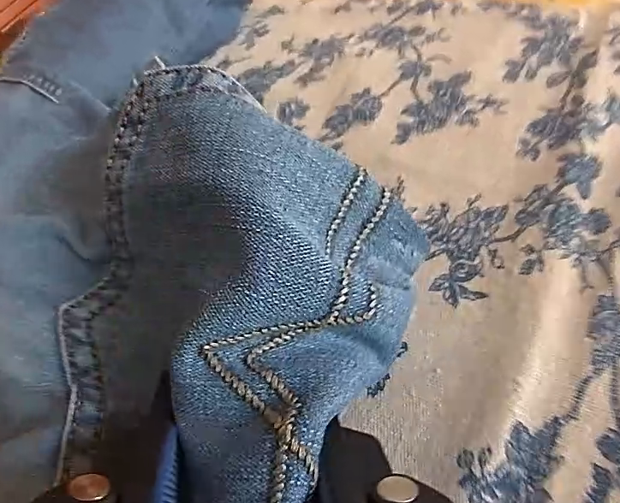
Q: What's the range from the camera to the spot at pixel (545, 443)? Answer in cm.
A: 13.3 cm
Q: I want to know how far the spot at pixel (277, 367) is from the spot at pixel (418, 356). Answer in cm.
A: 7.6 cm
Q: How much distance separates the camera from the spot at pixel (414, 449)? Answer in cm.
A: 14.4 cm
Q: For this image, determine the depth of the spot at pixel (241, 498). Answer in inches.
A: 3.4 in
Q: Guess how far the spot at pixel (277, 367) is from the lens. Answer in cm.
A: 9.9 cm
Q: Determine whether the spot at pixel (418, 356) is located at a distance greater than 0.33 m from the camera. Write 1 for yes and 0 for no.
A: 0
